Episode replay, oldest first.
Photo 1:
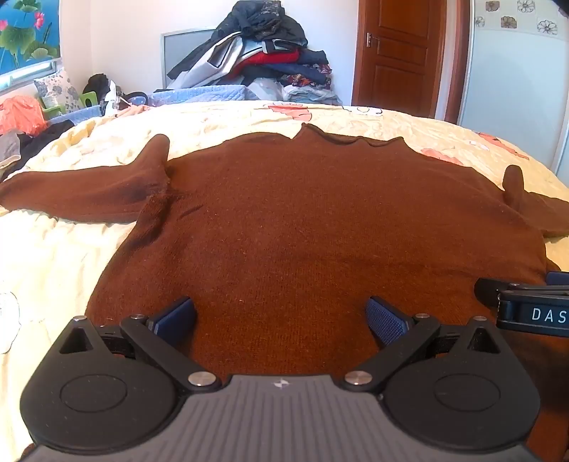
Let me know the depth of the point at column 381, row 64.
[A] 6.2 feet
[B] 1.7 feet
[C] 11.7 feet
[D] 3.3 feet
A
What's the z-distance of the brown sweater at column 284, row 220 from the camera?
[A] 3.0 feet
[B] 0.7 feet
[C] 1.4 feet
B
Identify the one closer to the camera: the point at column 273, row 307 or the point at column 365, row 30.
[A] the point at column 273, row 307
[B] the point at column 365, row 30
A
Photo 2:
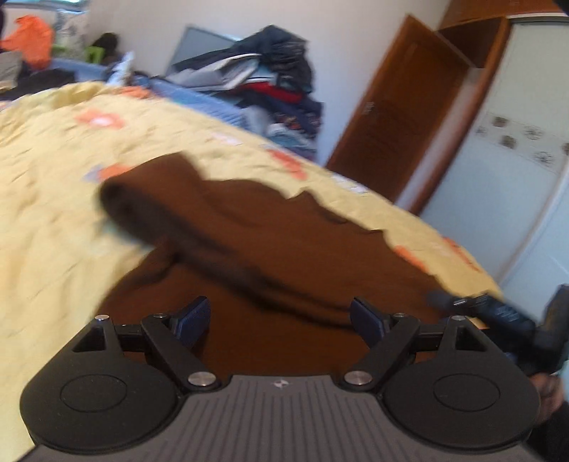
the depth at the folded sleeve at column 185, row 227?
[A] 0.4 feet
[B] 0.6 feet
B
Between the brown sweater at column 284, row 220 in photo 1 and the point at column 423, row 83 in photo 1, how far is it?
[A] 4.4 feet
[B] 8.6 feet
B
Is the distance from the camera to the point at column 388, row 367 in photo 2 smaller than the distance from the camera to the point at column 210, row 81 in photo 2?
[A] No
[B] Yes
B
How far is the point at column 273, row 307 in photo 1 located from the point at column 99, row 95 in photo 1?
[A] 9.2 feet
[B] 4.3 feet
A
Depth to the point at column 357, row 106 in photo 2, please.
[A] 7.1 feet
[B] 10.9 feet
A
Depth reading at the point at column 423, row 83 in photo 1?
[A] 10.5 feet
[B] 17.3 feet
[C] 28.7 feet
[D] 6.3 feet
D
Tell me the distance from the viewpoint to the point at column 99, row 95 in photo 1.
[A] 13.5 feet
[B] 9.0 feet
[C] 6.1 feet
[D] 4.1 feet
C
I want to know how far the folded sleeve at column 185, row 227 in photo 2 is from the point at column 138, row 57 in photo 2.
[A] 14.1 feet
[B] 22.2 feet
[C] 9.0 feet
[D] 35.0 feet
C
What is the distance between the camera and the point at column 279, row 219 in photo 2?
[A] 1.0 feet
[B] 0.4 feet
A
